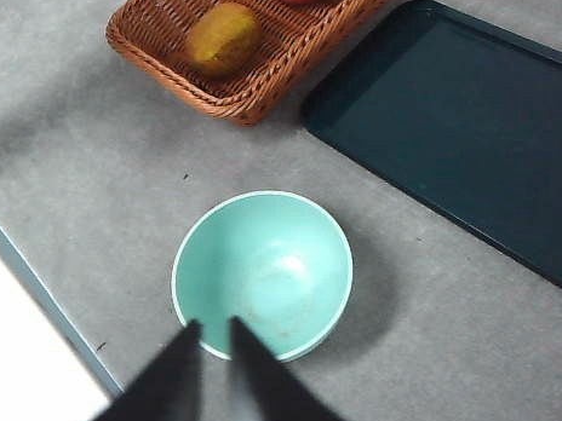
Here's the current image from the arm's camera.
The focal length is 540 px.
For the yellow-brown fruit, the width is 7.2 centimeters.
In the real scene, the plate located at x=471, y=122 and the empty mint-green bowl located at x=262, y=274 are separated by 19.6 centimeters, point to point.
The camera sees the empty mint-green bowl at a depth of 41.1 centimeters.
